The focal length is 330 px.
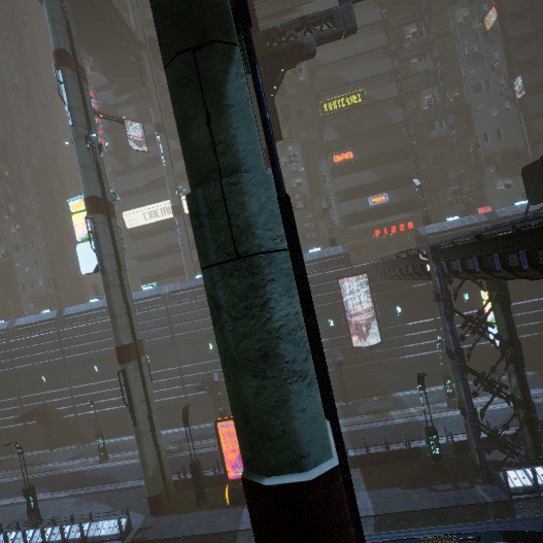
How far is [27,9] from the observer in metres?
61.9

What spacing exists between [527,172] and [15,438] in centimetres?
4848

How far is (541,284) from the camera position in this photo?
96.7 feet

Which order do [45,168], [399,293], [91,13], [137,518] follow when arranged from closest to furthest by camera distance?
1. [137,518]
2. [399,293]
3. [91,13]
4. [45,168]

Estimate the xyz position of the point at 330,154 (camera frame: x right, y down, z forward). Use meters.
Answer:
(6.83, -13.86, 40.50)

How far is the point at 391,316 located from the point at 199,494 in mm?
20974

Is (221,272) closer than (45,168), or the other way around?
(221,272)

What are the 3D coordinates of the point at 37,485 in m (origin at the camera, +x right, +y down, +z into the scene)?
(-18.89, 17.31, 24.60)

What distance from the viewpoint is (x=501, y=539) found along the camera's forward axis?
7.45m

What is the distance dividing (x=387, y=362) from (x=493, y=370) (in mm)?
12850

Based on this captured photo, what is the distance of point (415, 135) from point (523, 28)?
18.1 metres

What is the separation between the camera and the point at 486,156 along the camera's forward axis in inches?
1659

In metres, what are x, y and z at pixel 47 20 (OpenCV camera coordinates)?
(-13.43, -14.99, 19.60)

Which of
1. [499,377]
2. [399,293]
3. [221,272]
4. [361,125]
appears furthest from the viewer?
[361,125]

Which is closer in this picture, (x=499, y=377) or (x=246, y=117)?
(x=246, y=117)

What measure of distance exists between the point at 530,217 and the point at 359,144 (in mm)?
34705

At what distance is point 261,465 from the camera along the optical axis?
257 centimetres

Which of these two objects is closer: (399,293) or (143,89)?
(399,293)

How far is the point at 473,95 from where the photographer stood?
139 ft

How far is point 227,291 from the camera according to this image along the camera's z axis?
261 centimetres

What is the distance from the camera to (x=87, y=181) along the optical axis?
1910 cm

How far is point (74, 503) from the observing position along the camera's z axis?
21121mm

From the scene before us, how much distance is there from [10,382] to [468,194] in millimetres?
57176
